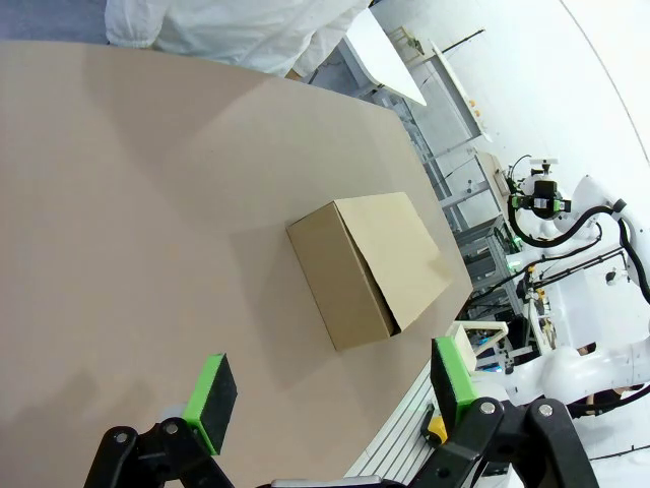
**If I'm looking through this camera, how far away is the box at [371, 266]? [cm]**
About 44 centimetres

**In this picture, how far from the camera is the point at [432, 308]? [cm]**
About 77 centimetres

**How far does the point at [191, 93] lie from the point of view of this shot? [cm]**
About 43 centimetres

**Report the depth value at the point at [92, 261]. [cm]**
About 27 centimetres

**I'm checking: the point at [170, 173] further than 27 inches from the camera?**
No

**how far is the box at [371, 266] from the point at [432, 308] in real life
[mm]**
About 380 millimetres

